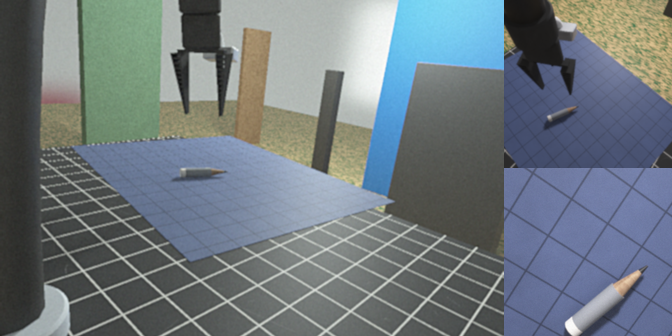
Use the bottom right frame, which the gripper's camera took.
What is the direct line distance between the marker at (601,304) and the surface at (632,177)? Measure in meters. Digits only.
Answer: 0.12
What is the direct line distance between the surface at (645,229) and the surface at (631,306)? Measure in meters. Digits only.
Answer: 0.08
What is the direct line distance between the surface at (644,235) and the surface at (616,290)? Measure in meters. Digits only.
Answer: 0.06
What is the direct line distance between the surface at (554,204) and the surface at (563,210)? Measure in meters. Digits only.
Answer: 0.01
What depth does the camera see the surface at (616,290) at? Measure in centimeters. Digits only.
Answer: 21
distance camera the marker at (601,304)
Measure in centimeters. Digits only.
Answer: 21
